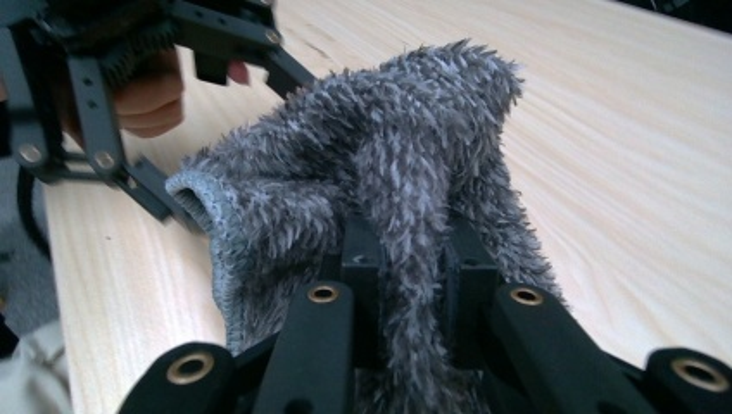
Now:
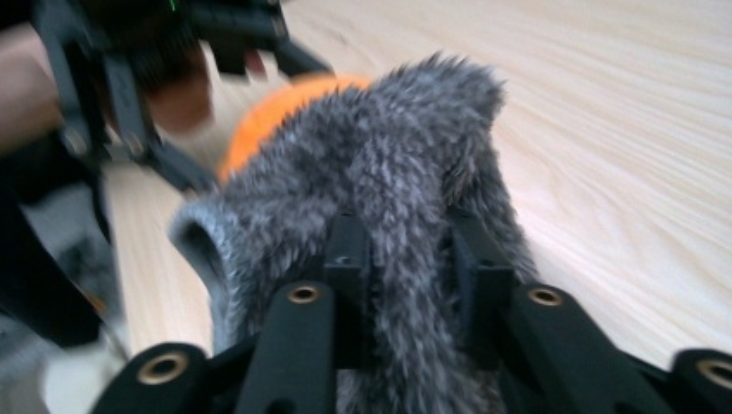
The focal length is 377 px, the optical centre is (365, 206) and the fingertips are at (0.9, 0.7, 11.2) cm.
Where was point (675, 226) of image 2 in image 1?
[636, 285]
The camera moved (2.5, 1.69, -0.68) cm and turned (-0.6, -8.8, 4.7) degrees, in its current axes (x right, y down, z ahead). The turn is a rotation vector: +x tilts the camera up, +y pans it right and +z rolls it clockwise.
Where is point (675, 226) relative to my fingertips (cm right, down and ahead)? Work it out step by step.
Same point in image 1: (636, 285)
Lens distortion: small
Corrected for the turn = (636, 285) rotated by (0.6, 8.8, -4.7) degrees = (741, 263)
Parallax in x = 741 − 675 = 66 px
Pixels from centre = 741 − 365 = 376 px
Depth = (focal length × move right − pixels from centre × move ahead) / parallax = (377 × 2.5 − 376 × (-0.68)) / 66 = (942.5 − (-255.68)) / 66 = 1198.18 / 66 = 18.2 cm
Right of the camera ≈ 15.2 cm
Down from the camera ≈ 1.0 cm
From the fingertips = (right, down, depth) − fingertips = (15.2, 1.0, 18.2) − (0.9, 0.7, 11.2) = (14.3, 0.3, 7.0) cm
Between the fingers? no
